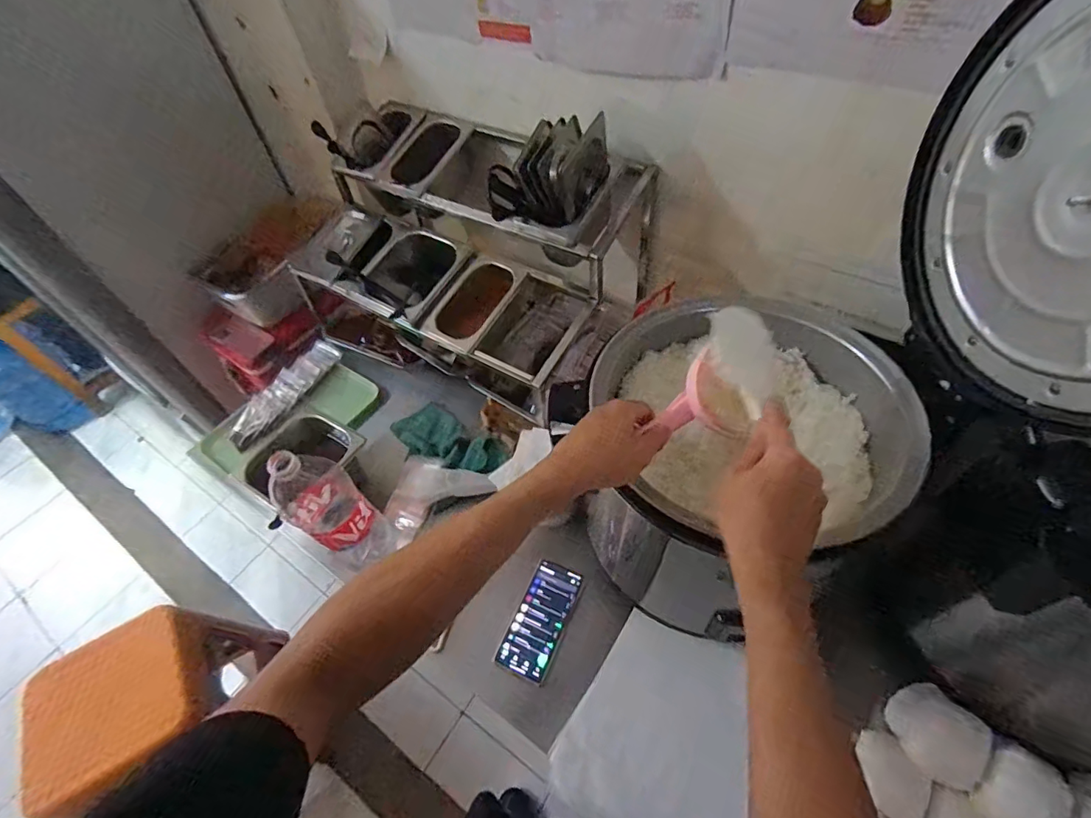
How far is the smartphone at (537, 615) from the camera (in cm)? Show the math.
Edges: (565, 568), (516, 674)
Actual size parallel to the image plane ≈ 17.2 cm
Size in pixels = √((565 − 516)² + (674 − 568)²) = 117 px
Focal length ≈ 510 px
Depth = focal length × actual size ÷ size in pixels = 510 × 17.2 ÷ 117 = 75.0 cm
